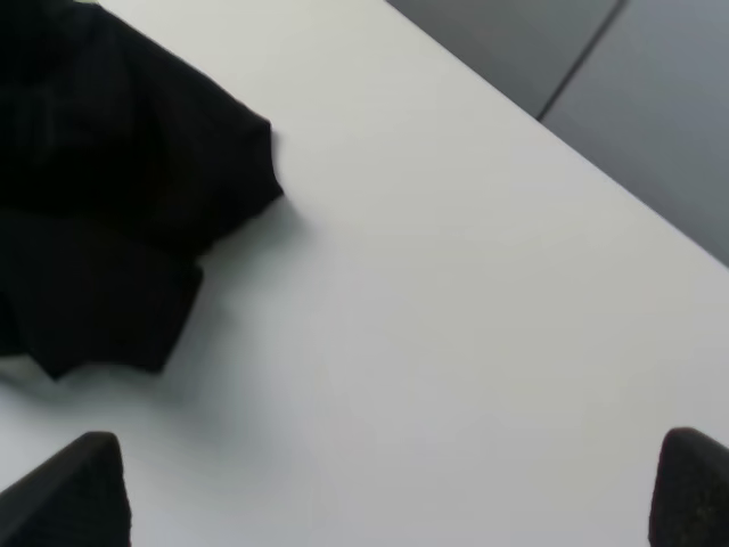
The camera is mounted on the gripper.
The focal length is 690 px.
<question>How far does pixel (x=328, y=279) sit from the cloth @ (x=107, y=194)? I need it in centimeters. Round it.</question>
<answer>Estimated: 12 cm.</answer>
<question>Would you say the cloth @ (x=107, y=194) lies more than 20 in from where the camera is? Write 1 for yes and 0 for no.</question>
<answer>0</answer>
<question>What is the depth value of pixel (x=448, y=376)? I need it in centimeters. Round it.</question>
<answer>That's 38 cm.</answer>
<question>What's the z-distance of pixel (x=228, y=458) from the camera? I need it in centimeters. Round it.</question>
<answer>That's 35 cm.</answer>
